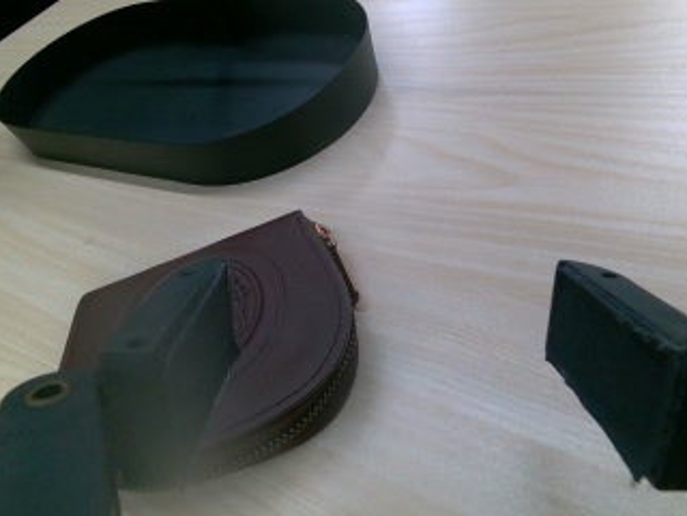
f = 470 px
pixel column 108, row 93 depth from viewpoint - 363 millimeters
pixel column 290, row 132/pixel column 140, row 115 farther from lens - pixel column 140, row 115
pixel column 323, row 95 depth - 233 millimeters
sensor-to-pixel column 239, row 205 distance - 241 millimeters
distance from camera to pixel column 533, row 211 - 191 millimeters
